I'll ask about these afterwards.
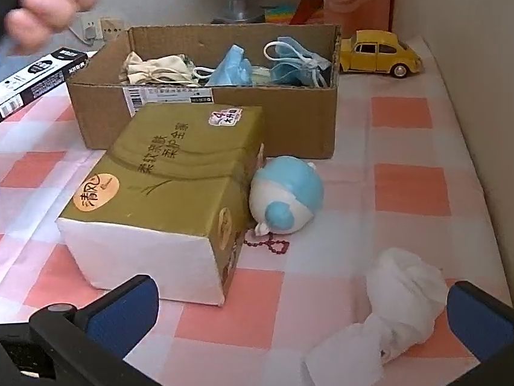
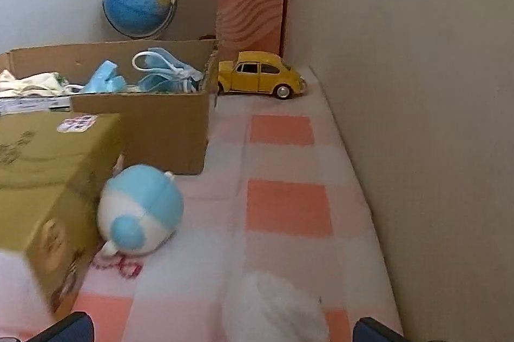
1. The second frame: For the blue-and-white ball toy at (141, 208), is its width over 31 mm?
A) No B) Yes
B
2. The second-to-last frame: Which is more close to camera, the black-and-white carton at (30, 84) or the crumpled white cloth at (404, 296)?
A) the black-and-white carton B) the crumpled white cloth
B
